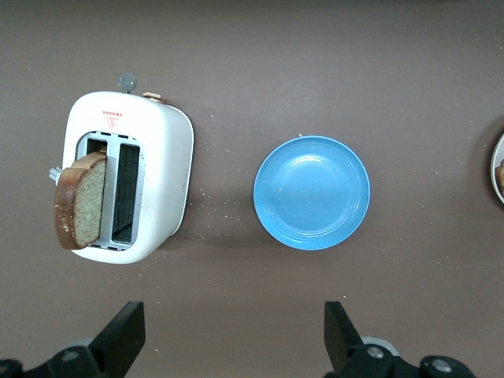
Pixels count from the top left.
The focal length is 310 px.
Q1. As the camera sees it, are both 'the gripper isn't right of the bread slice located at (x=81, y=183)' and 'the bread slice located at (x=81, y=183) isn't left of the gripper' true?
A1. No.

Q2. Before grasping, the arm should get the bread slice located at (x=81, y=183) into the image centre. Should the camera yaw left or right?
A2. Left.

